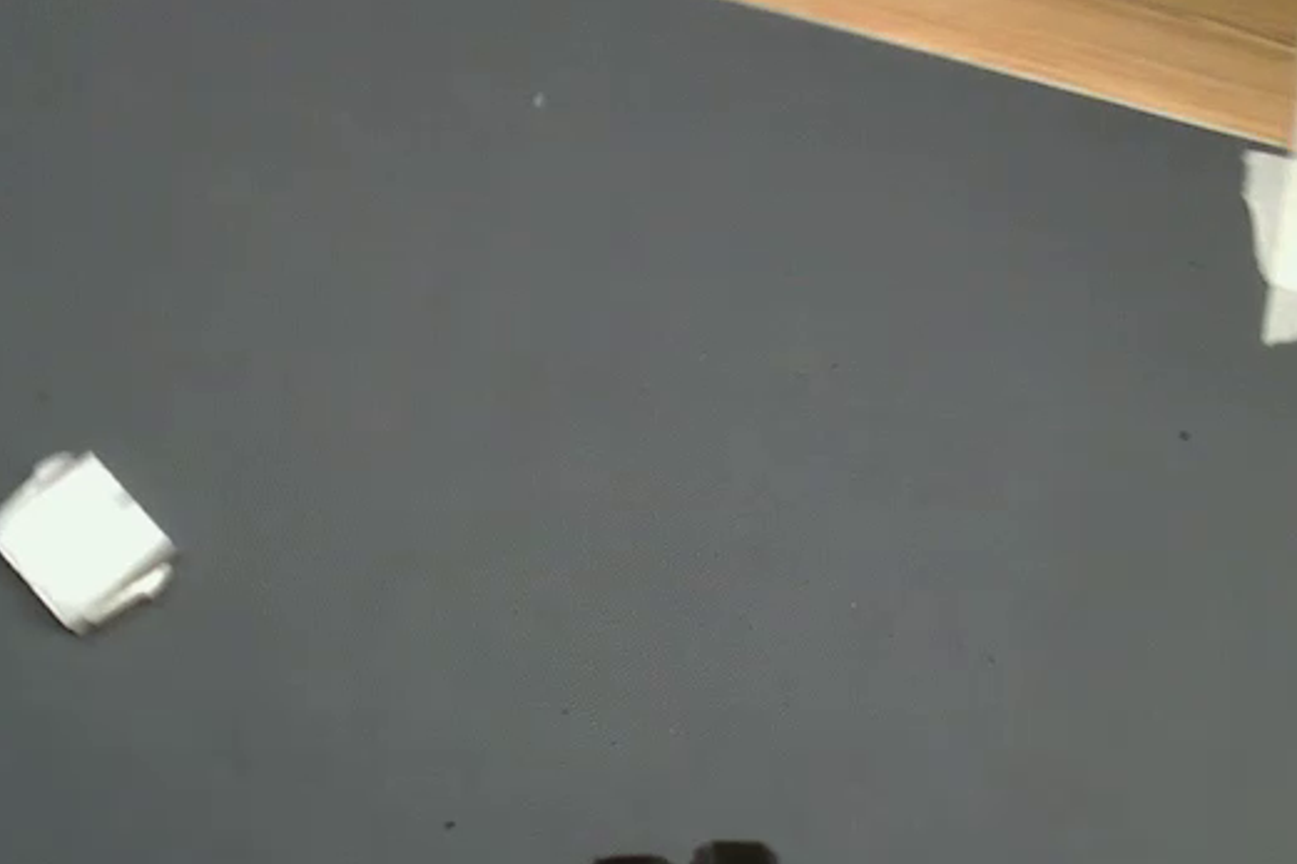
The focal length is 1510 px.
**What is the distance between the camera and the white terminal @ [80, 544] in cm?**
approximately 28.1 cm

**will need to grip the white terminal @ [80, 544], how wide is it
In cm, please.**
approximately 3.1 cm

